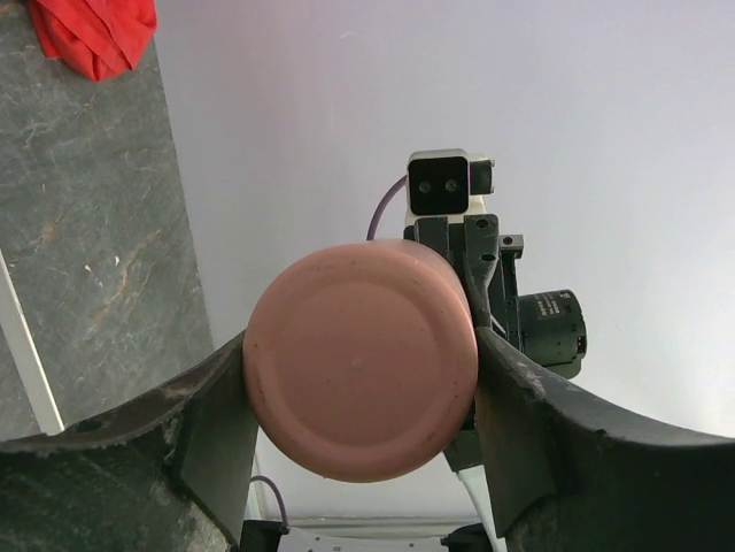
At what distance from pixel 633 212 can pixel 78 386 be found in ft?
2.405

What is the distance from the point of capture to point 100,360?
17.80 inches

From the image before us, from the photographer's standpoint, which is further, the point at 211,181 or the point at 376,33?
the point at 211,181

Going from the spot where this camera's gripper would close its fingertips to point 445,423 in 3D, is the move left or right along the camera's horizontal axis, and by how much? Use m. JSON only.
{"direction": "right", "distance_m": 0.020}

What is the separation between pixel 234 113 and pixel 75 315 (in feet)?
1.240

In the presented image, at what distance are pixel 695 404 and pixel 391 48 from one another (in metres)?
0.752

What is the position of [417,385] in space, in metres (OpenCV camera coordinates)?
(0.010, 0.027, 0.110)

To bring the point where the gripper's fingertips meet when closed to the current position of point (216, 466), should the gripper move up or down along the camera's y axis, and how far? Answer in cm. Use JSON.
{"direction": "down", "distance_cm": 2.2}

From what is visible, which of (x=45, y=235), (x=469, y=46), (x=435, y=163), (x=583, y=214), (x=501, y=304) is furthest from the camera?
(x=583, y=214)

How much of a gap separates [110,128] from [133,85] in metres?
0.083

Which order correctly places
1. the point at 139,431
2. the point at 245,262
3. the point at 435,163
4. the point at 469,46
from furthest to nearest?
the point at 245,262 > the point at 469,46 > the point at 435,163 > the point at 139,431

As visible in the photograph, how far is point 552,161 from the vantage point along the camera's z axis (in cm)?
64.9

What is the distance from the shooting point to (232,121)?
66.8 cm

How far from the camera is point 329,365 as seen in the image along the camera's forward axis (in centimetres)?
11.1

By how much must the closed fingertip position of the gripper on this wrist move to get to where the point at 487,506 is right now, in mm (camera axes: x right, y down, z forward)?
(110, 202, 276)

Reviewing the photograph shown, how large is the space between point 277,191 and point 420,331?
62.8 centimetres

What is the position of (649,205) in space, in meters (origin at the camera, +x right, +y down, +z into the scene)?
(0.404, -0.103, 0.653)

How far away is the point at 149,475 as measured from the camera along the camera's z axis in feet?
0.220

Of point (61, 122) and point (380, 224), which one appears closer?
point (61, 122)

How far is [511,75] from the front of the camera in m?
0.621

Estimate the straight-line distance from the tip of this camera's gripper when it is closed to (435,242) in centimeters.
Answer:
13.7

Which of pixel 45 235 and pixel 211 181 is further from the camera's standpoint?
pixel 211 181

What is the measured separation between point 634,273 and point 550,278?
0.418ft

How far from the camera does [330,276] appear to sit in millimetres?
111

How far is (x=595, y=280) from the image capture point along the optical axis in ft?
2.276

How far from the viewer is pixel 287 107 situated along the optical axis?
66.0 centimetres

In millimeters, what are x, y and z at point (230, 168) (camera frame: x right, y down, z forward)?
(-223, -164, 689)
